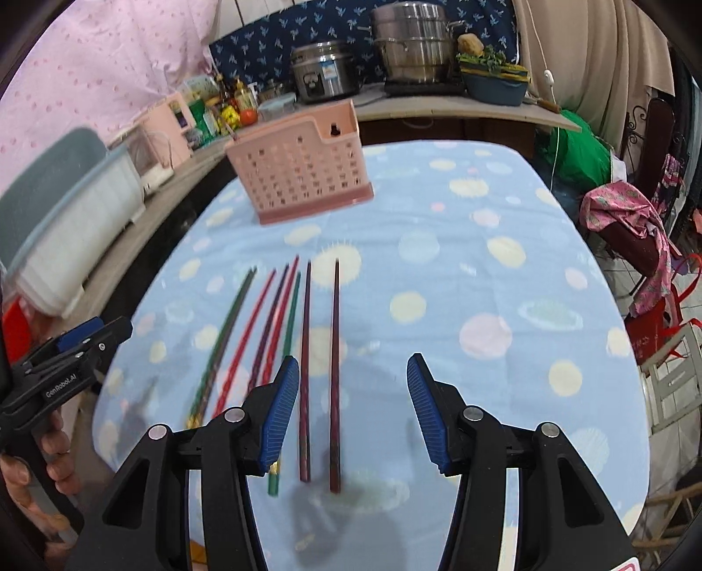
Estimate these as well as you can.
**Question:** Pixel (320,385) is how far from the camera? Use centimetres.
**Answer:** Approx. 22.8 cm

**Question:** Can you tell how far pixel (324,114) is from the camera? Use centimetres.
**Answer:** Approx. 33.2 cm

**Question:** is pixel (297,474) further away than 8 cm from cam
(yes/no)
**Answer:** Yes

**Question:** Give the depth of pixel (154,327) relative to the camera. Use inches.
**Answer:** Approx. 12.8 in

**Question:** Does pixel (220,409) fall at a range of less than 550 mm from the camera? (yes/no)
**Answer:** Yes

